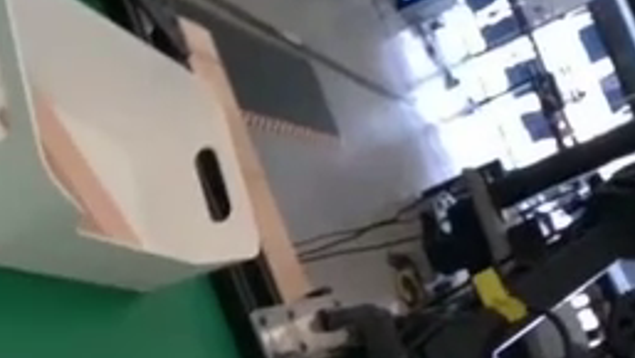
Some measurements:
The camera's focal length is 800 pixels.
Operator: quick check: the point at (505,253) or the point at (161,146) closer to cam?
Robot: the point at (161,146)
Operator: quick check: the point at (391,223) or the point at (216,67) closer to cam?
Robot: the point at (216,67)
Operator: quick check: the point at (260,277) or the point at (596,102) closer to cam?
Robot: the point at (260,277)
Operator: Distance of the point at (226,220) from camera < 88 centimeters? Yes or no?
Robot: yes
